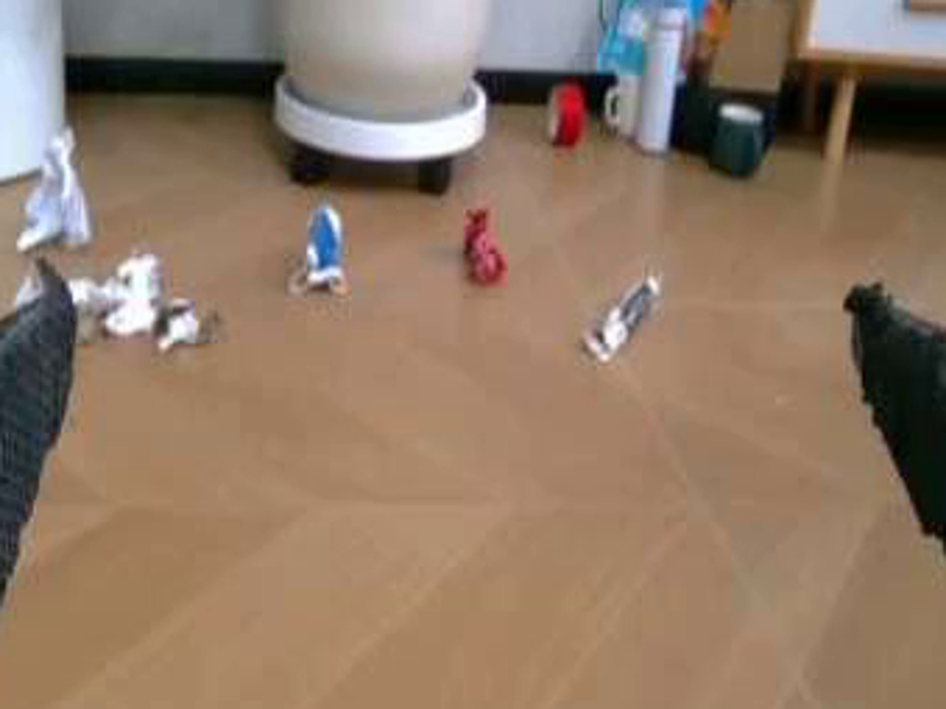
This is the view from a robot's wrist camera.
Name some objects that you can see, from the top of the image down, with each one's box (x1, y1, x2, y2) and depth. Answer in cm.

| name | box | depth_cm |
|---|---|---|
| white thermos bottle | [636, 6, 689, 154] | 172.5 |
| red tape roll | [547, 81, 586, 148] | 177.8 |
| dark green mug | [709, 103, 767, 179] | 167.5 |
| crumpled white tissue | [17, 126, 92, 254] | 133.4 |
| blue wrapped candy | [287, 204, 349, 296] | 128.0 |
| red wrapped candy | [463, 209, 508, 285] | 130.5 |
| crumpled white tissue | [103, 254, 162, 338] | 117.1 |
| silver candy wrapper | [583, 274, 661, 363] | 118.8 |

